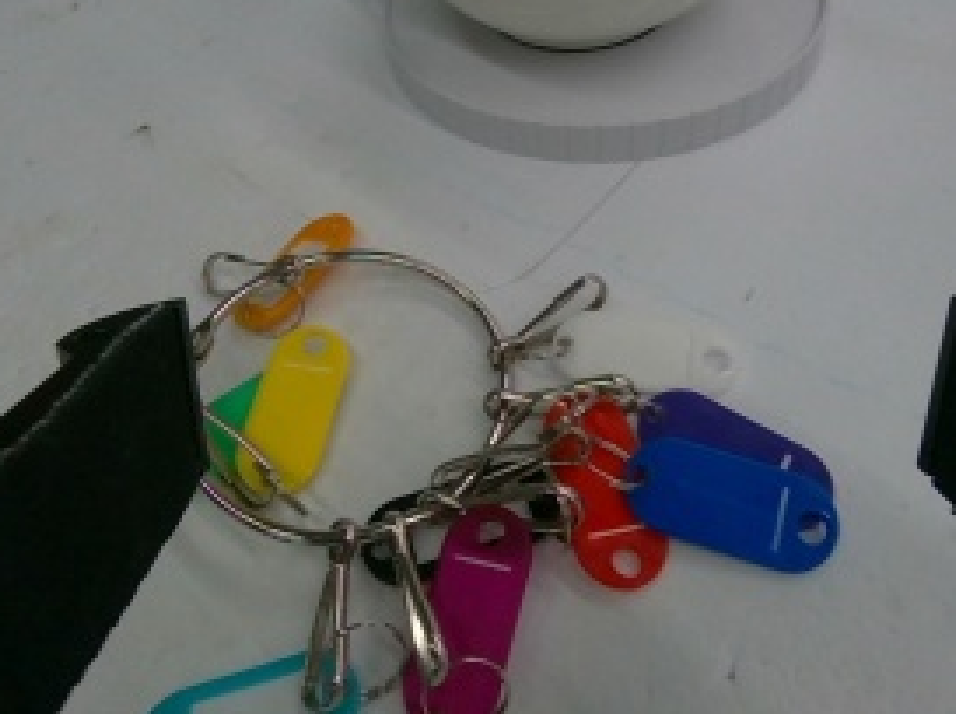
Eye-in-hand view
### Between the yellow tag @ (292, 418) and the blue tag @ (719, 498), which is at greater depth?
the yellow tag

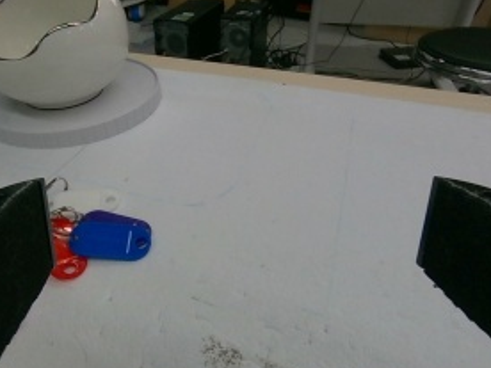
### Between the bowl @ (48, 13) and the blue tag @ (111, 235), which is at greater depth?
the bowl

